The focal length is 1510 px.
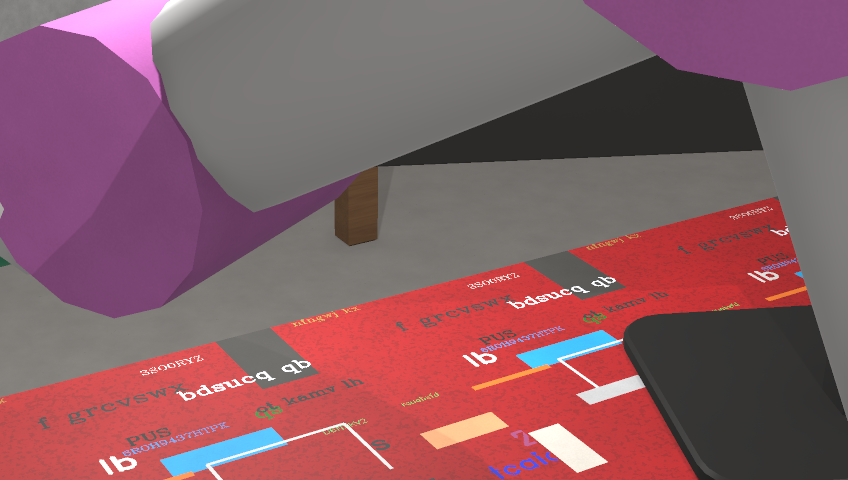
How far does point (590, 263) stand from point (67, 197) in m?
0.445

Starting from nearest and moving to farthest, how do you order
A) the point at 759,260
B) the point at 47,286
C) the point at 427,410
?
the point at 47,286 → the point at 427,410 → the point at 759,260

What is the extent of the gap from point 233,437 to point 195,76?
0.292m

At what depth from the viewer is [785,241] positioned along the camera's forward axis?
934mm

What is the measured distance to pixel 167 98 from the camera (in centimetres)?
48.1

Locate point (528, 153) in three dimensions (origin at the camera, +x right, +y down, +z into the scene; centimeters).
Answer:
(4.7, -3.9, 67.3)

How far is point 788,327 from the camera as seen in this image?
80.9cm

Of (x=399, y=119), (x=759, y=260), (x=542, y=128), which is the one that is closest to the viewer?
(x=399, y=119)

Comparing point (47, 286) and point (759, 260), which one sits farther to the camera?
point (759, 260)

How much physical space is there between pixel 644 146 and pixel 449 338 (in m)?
0.184

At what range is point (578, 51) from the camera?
0.367 m

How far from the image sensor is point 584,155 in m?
0.678

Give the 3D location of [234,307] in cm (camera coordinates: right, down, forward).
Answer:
(-28.4, 10.1, 226.0)

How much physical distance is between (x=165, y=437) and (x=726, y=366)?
284mm

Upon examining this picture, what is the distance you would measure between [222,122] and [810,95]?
0.210 metres

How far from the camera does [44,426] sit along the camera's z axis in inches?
28.53

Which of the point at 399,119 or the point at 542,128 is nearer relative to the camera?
the point at 399,119

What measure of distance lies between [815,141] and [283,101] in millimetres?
176

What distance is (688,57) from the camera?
29.9cm

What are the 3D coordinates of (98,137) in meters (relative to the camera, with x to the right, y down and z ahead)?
(-0.108, -0.034, 0.498)

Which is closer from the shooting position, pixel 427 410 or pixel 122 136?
pixel 122 136

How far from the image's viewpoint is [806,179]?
321mm

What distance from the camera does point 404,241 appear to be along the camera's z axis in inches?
97.83
